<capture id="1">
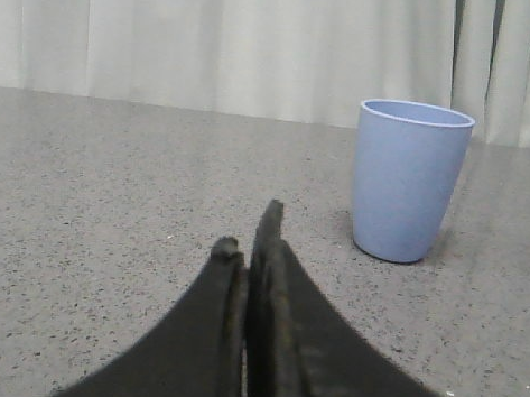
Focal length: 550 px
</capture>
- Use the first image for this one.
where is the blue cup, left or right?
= right
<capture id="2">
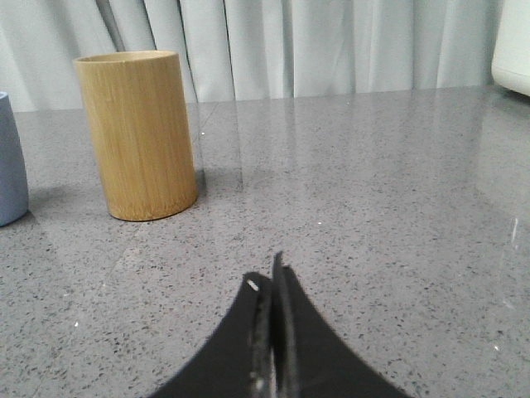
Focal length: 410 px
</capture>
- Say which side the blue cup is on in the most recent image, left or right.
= left
